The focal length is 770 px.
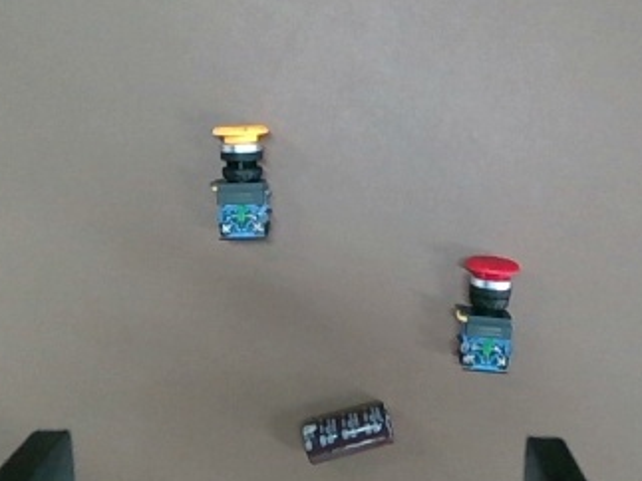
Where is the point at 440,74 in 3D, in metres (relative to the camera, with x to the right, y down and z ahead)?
(0.087, -0.121, 0.547)

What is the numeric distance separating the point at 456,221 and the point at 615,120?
0.450 ft

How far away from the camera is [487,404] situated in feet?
1.881

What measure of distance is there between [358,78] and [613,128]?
0.189m

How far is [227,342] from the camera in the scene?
0.578 metres

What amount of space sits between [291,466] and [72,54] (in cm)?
34.3

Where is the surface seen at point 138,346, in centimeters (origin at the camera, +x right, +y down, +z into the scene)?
(-13.4, 7.7, 58.2)

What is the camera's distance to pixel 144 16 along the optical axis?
0.554 m

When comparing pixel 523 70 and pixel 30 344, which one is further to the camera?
pixel 30 344

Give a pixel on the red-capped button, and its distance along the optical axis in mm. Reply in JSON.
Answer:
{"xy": [487, 319], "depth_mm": 536}

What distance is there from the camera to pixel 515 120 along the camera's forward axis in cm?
54.8

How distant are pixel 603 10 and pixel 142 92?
0.340 metres

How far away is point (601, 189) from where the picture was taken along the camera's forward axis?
551 mm

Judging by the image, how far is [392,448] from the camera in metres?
0.581

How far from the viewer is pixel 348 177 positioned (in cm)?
55.9

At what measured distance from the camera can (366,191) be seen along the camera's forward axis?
0.560 meters

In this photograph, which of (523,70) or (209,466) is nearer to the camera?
(523,70)
